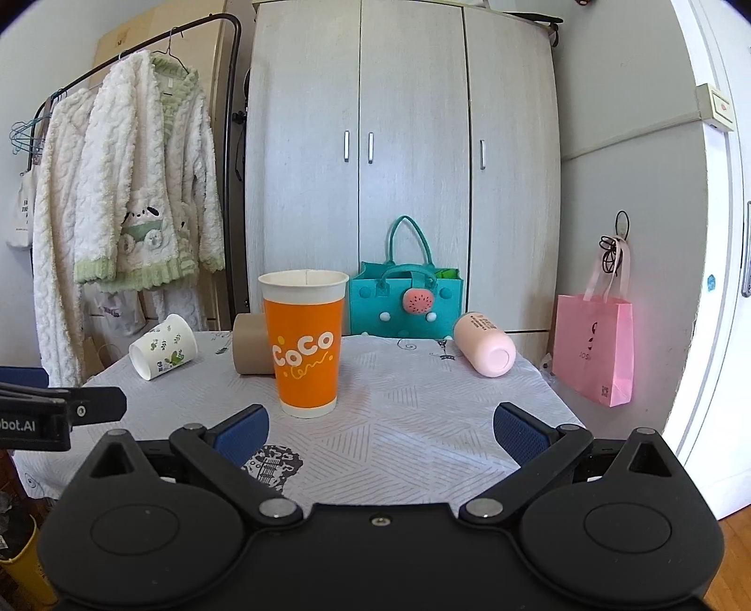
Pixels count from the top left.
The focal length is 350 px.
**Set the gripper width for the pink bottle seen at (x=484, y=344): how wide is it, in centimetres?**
Close to 5.8 cm.

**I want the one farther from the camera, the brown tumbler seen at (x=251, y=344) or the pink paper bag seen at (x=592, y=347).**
The pink paper bag is the farther one.

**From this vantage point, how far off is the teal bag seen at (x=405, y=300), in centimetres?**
The teal bag seen at (x=405, y=300) sits about 85.8 cm away.

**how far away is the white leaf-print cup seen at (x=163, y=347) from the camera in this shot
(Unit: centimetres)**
Depth: 37.8 cm.

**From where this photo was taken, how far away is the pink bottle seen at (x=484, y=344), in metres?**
0.407 m or so.

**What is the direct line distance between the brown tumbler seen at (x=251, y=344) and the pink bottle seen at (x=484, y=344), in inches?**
approx 10.7 in

